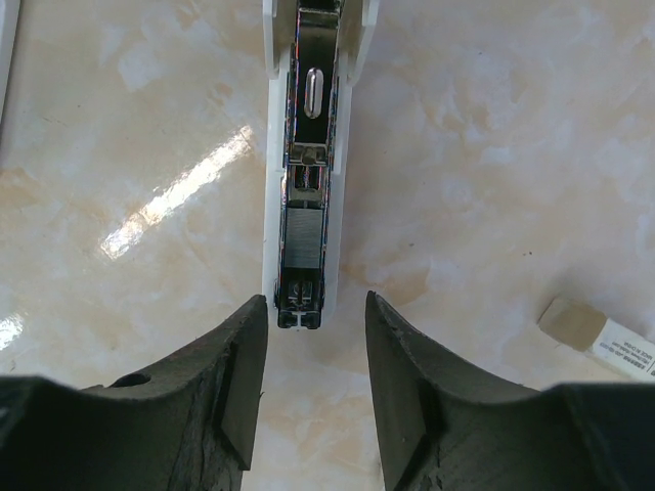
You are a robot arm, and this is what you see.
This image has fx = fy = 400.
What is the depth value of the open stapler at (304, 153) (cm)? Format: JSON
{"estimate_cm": 12}
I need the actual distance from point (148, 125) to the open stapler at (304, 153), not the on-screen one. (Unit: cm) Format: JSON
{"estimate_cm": 7}
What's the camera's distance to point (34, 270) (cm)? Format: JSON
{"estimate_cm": 16}
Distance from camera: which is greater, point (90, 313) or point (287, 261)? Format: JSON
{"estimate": "point (90, 313)"}
